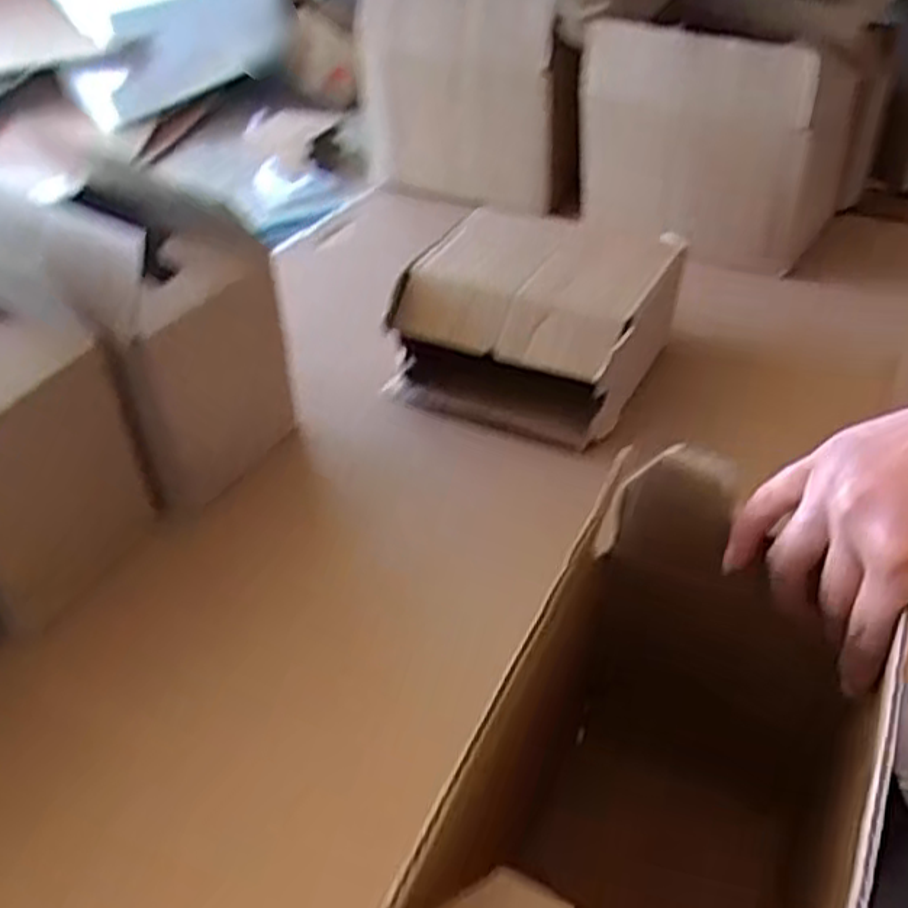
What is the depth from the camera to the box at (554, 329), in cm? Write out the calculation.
Opposite edges: (397, 279), (660, 353)
Physical size across the line of sight ≈ 23.3 cm
Size in the image = √((660 - 397)² + (353 - 279)²) = 273 px
Focal length ≈ 940 px
Distance from the camera = focal length × physical size / size in the image = 940 × 23.3 / 273 = 80.2 cm
